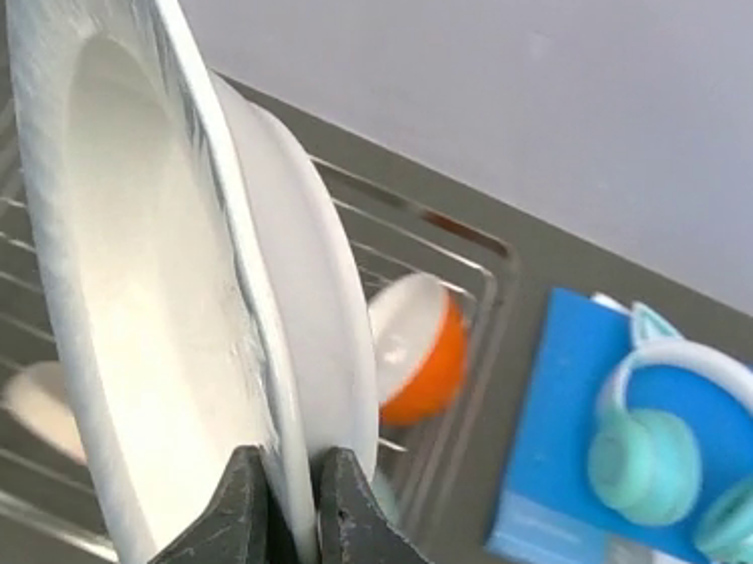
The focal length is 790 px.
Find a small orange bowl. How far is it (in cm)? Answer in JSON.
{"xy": [417, 323], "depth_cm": 54.7}
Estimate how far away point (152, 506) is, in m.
0.245
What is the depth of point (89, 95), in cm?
20.4
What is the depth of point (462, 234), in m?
0.704
